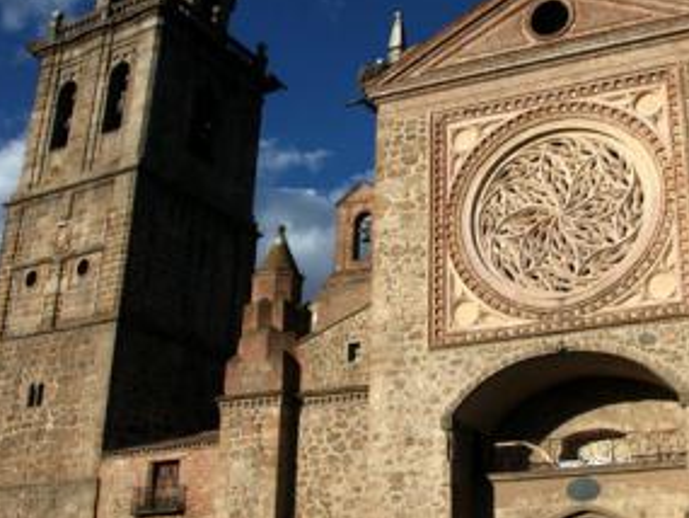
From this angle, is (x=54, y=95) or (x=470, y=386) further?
(x=54, y=95)

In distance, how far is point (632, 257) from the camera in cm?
1969

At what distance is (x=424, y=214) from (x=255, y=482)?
6335mm

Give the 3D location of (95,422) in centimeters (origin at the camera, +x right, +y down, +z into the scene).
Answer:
(-592, 392, 2749)

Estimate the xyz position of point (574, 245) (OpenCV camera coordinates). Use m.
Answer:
(4.32, -0.25, 20.50)

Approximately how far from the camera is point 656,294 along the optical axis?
19240mm

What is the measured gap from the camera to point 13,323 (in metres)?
31.1

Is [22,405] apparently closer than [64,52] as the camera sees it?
Yes

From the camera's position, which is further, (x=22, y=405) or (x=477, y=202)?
(x=22, y=405)

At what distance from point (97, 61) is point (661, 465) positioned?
864 inches

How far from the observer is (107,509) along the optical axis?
2602 centimetres

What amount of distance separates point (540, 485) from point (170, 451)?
9.21m

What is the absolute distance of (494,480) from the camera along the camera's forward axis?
66.8 ft

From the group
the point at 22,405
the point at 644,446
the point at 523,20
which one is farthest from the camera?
the point at 22,405

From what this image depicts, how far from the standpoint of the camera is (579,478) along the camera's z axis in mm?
19404

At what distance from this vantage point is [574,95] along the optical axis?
70.9ft

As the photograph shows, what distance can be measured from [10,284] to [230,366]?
34.1 ft

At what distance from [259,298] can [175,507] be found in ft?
15.9

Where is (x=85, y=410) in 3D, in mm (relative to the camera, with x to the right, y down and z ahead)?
(-6237, 3686, 27913)

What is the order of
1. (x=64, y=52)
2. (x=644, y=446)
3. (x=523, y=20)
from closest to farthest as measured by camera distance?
(x=644, y=446) < (x=523, y=20) < (x=64, y=52)

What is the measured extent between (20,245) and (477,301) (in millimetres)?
16122

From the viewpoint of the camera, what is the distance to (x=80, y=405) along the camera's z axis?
28090 millimetres

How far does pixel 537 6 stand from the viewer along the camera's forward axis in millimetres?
22713
